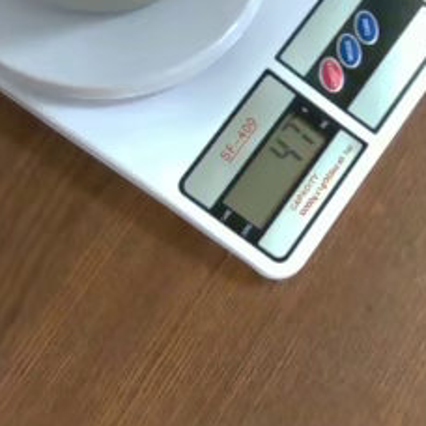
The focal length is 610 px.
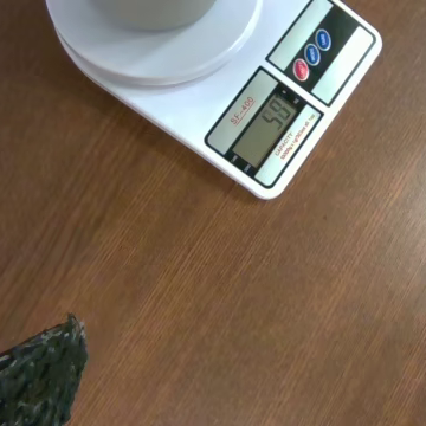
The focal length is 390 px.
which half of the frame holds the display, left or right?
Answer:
Right
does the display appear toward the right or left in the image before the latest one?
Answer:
Right
